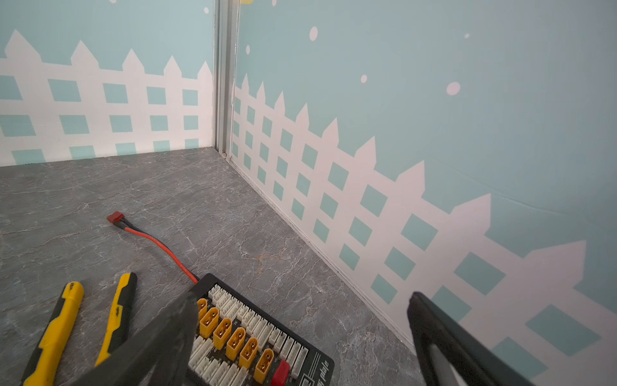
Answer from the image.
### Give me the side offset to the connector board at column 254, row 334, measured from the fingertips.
left by 4.5 cm

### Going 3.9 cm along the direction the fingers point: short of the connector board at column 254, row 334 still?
yes

